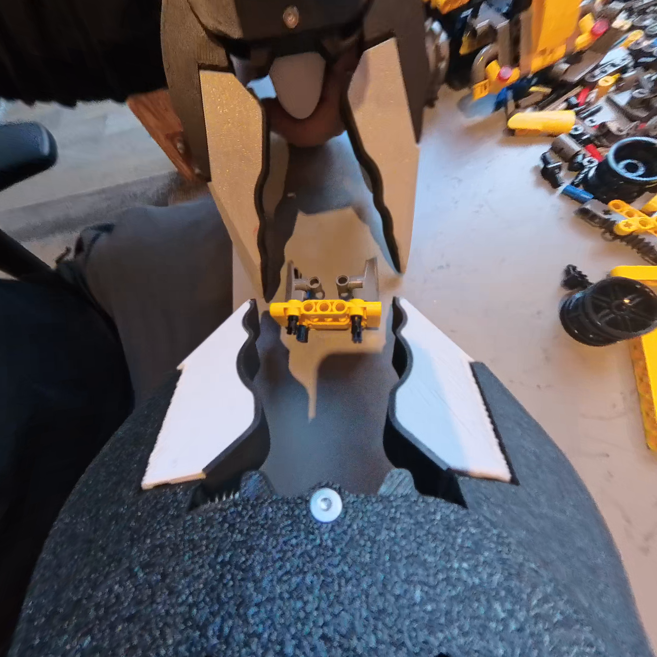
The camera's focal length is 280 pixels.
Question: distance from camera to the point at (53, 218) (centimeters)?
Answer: 124.6

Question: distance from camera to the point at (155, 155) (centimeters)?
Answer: 127.1

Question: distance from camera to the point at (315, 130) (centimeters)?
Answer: 16.0

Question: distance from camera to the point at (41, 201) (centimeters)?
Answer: 129.4

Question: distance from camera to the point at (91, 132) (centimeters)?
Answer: 139.8

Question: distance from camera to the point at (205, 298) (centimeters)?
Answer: 30.3

